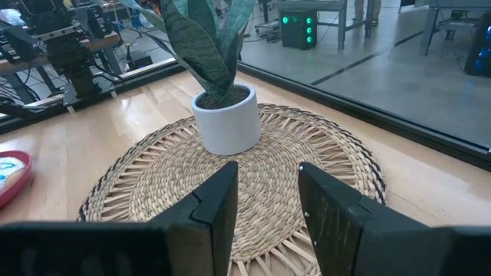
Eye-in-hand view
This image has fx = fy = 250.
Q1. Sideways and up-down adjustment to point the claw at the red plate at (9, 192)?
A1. Left: 0.354 m and down: 0.145 m

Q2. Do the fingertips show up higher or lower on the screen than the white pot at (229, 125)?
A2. Lower

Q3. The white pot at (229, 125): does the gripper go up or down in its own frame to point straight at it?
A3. Down

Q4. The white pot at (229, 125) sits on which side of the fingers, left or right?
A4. Left

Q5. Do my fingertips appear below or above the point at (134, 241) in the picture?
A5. Above

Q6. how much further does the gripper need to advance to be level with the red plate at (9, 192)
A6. ~0.208 m

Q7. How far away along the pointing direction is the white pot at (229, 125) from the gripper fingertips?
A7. ~0.228 m

